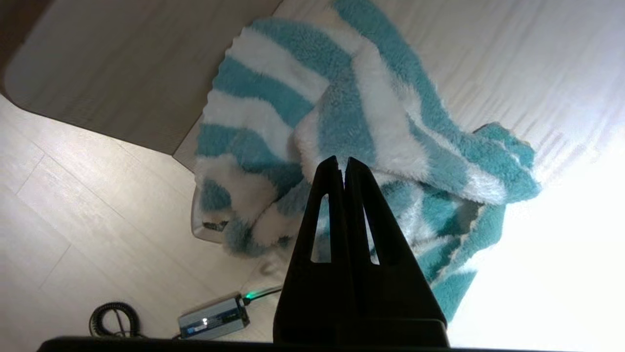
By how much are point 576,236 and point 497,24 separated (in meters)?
0.183

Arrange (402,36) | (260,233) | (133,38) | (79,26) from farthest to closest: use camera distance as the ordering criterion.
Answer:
(402,36) → (260,233) → (133,38) → (79,26)

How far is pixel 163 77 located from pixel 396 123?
6.58 inches

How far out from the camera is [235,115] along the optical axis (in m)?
0.280

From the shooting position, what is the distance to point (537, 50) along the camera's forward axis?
26.1 centimetres

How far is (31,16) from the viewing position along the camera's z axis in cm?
14.3

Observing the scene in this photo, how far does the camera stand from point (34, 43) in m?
0.147

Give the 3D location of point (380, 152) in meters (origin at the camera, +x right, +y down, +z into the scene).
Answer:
(0.038, -0.016, 0.180)

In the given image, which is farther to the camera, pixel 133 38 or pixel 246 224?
pixel 246 224

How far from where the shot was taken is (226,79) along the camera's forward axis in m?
0.273

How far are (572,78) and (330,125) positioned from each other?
216 mm

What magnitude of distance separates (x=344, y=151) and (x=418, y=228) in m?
0.090

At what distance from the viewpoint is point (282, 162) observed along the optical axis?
0.831 feet

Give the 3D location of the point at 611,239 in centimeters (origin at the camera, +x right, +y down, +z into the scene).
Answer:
(22.7, 4.5, 23.9)

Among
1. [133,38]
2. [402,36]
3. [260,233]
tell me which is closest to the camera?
[133,38]

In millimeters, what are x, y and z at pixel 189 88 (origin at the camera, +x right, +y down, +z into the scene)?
(-101, -75, 258)

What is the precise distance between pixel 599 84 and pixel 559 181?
0.280ft

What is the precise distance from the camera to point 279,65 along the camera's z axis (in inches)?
10.68

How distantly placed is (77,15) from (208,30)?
0.096 meters

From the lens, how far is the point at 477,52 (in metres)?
0.267

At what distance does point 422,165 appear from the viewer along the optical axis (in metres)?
0.183

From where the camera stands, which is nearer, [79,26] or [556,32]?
[79,26]
